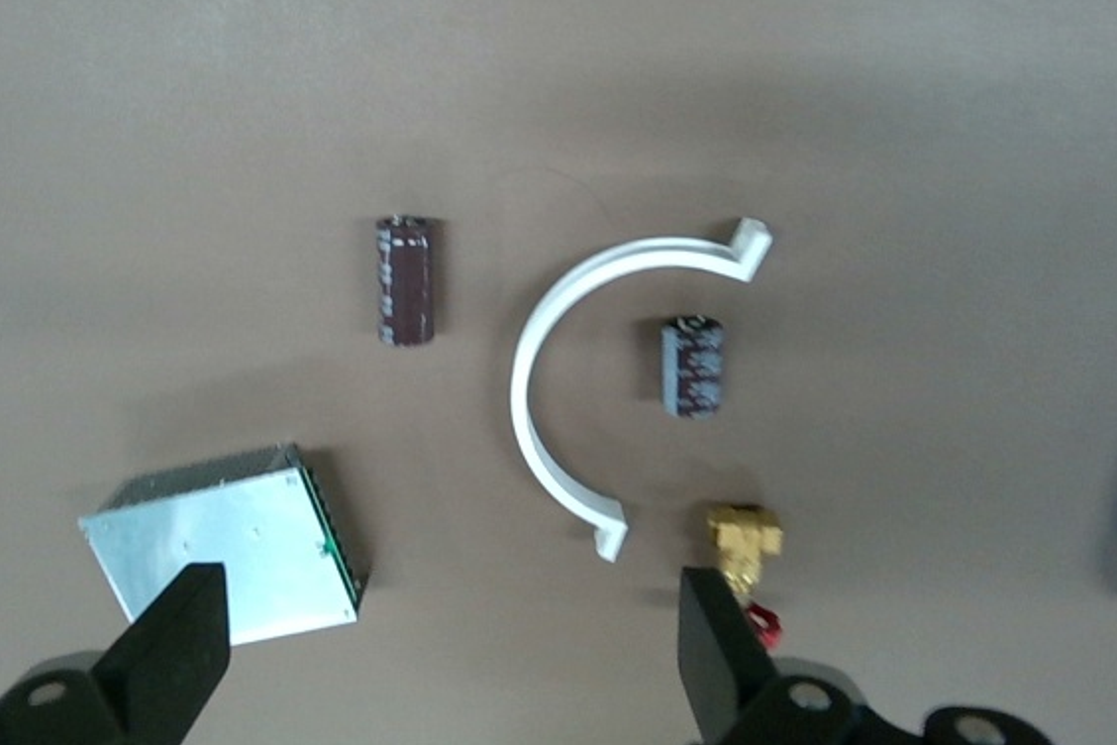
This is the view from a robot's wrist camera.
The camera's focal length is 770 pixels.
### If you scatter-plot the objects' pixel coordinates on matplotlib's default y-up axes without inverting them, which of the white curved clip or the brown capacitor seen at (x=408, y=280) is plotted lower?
the brown capacitor

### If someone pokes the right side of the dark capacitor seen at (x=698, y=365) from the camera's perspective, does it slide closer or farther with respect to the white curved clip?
closer

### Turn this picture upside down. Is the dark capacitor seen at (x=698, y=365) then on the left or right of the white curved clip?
left

